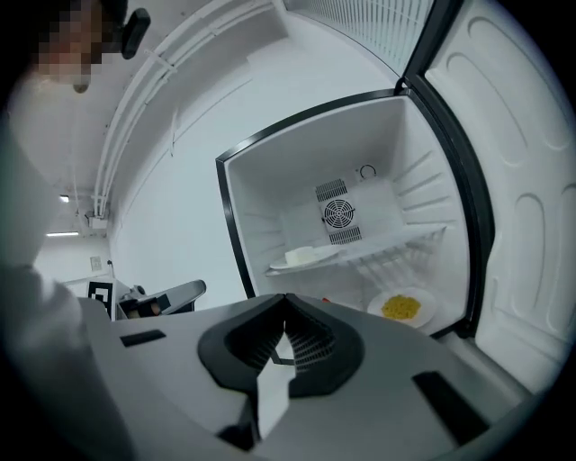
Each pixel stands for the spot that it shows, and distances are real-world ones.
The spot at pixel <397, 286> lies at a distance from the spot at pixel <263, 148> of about 49.7 cm.
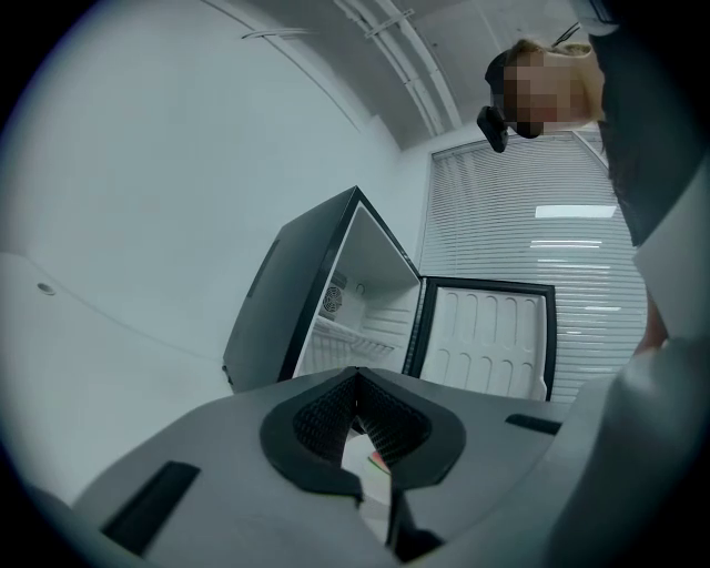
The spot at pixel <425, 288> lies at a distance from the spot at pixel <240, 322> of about 57.5 cm.
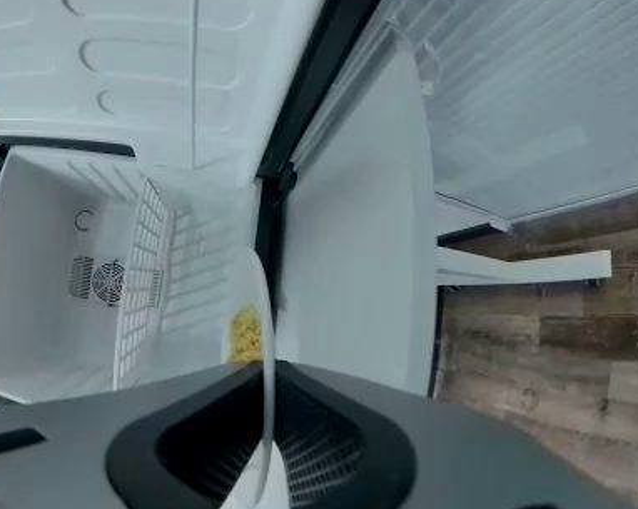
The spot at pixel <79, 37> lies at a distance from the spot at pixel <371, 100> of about 25.0 cm.
